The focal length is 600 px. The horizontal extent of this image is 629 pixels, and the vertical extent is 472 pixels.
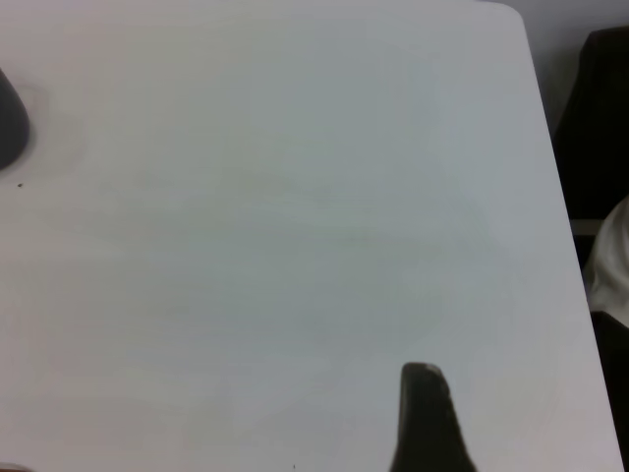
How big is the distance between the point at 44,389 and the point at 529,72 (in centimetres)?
59.8

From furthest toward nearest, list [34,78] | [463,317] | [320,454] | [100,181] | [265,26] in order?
[265,26]
[34,78]
[100,181]
[463,317]
[320,454]

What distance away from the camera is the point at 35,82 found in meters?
0.628

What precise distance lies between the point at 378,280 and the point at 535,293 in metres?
0.141

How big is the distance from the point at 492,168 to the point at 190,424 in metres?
0.384

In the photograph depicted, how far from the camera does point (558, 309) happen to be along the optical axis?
1.755 ft

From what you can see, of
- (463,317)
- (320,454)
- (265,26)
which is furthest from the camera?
(265,26)

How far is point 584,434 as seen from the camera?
47.7 centimetres

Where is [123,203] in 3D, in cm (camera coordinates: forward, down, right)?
(55.8, -3.5, -17.3)

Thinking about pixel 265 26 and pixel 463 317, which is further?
pixel 265 26

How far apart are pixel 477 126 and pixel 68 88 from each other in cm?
43.2

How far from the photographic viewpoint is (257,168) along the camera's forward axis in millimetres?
592

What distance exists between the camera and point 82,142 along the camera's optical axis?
59.2cm

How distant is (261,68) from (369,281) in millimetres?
284

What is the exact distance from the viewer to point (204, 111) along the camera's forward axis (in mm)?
625

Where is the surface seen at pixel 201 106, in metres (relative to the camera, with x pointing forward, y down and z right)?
(0.628, -0.141, -0.112)

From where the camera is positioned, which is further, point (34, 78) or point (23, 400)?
point (34, 78)

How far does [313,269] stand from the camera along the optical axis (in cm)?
53.6

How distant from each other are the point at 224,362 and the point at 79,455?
0.405ft

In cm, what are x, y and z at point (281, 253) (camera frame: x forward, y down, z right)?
(54.3, 1.1, -2.5)

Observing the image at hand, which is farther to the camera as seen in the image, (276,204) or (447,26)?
(447,26)

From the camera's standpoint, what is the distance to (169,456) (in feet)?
1.458

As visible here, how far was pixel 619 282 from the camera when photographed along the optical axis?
78.8 cm
